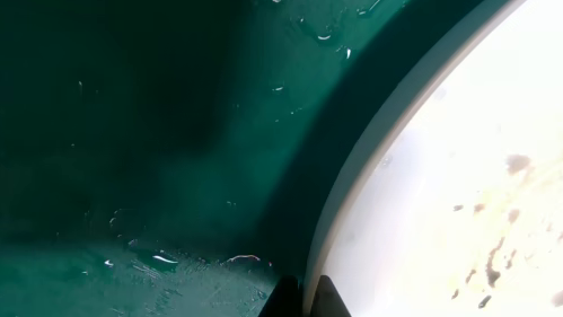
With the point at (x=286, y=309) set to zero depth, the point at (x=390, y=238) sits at 3 cm.
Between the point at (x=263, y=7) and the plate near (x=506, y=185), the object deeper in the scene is the plate near (x=506, y=185).
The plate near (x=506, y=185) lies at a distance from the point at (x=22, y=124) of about 12 cm.
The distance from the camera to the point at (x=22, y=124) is 7 cm.
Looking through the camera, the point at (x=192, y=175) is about 8 cm away.
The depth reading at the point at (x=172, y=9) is 7 cm.
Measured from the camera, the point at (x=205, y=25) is 7 cm away.
